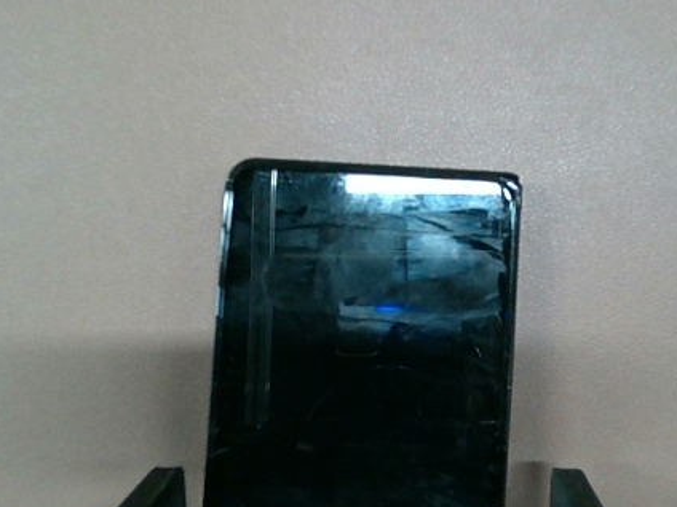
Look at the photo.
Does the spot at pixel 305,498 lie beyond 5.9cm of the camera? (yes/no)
yes
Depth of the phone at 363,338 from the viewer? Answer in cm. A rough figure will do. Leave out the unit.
14
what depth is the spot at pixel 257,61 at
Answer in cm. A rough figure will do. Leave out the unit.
16
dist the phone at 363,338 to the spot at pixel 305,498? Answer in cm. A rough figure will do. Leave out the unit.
4
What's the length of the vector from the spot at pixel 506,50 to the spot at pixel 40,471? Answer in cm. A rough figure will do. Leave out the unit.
16
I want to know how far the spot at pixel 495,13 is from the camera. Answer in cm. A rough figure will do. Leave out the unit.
15
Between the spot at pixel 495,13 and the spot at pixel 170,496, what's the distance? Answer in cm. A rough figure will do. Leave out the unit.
14
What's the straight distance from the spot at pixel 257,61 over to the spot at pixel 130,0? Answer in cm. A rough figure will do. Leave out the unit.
4
